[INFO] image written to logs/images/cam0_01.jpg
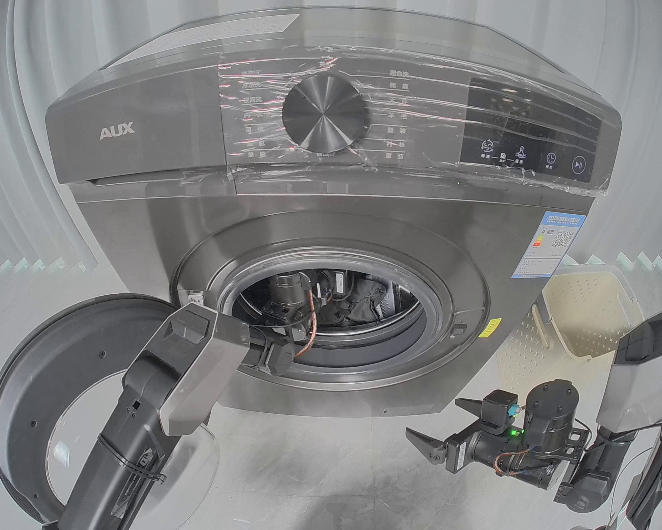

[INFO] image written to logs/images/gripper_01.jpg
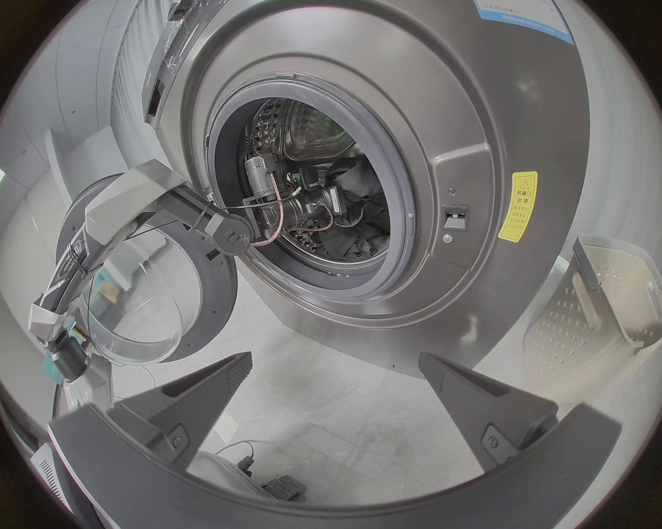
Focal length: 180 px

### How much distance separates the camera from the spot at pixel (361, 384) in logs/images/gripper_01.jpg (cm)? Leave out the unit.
43.8

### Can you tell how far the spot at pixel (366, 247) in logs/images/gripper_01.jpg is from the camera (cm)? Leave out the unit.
34.0

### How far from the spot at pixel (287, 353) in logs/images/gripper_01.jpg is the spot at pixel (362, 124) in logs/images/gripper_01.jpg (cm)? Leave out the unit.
65.1

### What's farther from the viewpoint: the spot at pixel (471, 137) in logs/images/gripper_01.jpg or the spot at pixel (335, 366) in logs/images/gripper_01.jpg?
spot at pixel (335, 366) in logs/images/gripper_01.jpg

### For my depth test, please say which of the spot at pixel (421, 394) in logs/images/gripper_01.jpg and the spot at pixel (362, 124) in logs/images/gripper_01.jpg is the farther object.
spot at pixel (421, 394) in logs/images/gripper_01.jpg

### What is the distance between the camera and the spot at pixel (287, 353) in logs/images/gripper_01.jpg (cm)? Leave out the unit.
57.8

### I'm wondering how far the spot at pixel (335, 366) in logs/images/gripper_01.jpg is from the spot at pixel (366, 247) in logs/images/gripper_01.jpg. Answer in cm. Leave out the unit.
38.7

